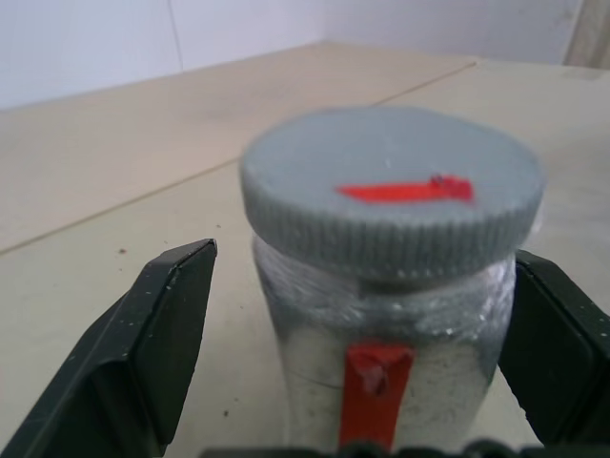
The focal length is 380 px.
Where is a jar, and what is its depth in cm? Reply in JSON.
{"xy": [393, 336], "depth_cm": 5.9}
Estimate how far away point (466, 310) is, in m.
0.058
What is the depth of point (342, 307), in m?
0.061
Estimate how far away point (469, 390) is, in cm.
6.7
